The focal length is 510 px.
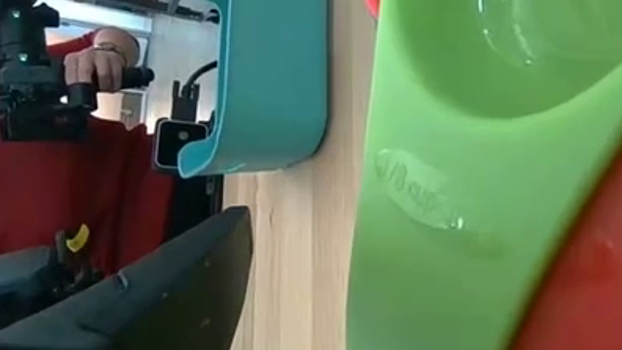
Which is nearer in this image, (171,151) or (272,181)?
(272,181)

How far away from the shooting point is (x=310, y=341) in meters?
0.27

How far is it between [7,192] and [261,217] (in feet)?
1.79

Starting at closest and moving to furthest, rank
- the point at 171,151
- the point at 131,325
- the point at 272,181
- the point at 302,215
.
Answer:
the point at 131,325, the point at 302,215, the point at 272,181, the point at 171,151

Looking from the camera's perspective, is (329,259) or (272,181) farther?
(272,181)

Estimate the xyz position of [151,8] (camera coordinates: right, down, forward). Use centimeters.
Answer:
(-113.2, -119.8, 372.0)

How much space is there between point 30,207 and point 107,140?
146 mm

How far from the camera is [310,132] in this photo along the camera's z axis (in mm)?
263

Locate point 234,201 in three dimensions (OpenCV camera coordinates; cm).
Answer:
(-5.9, 2.1, 41.7)

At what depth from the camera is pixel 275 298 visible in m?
0.32

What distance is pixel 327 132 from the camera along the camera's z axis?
26.8cm

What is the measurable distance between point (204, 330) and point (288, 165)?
0.679 feet

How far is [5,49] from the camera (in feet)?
2.24

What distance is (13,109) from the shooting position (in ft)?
2.22

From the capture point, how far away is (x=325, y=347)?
0.26 metres

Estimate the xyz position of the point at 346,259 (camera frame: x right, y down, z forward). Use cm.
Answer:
(1.7, 3.9, 24.1)

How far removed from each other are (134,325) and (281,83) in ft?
0.64

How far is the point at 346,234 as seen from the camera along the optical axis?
0.24 m

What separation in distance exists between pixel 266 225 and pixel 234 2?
0.505 feet

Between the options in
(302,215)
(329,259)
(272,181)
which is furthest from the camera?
(272,181)

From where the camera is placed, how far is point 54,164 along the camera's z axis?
771 mm

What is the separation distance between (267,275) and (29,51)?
0.54m

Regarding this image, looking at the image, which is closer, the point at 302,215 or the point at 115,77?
the point at 302,215
